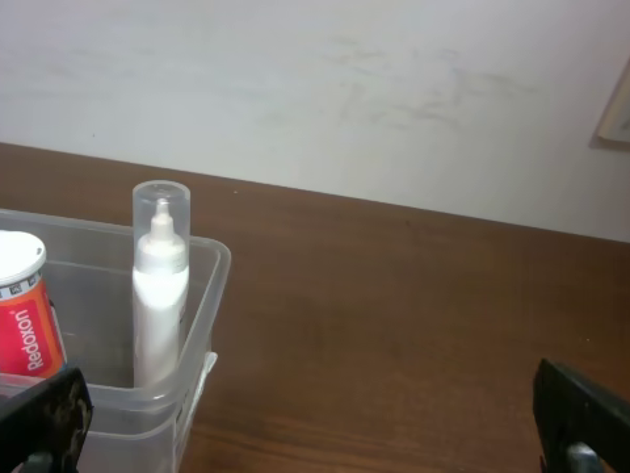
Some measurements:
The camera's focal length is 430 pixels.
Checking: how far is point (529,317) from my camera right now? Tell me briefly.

In camera coordinates, point (529,317) has a depth of 0.441 meters.

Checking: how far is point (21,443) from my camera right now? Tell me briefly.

In camera coordinates, point (21,443) has a depth of 0.069 meters.

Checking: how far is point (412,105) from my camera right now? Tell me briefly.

In camera coordinates, point (412,105) has a depth of 0.568 meters.

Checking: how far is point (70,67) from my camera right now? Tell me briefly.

In camera coordinates, point (70,67) has a depth of 0.563 meters.

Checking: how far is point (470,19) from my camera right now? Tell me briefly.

In camera coordinates, point (470,19) has a depth of 0.514 meters.

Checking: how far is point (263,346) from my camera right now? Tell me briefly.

In camera coordinates, point (263,346) has a depth of 0.346 meters.

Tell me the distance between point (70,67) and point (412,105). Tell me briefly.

A straight line from point (70,67) to point (412,105) would be 0.468 meters long.

